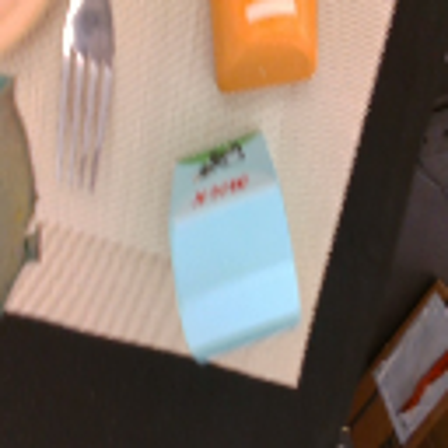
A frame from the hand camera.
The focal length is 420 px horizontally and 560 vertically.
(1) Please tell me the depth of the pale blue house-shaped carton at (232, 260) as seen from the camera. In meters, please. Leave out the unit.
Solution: 0.197
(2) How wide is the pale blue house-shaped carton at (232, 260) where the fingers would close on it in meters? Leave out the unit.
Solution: 0.054
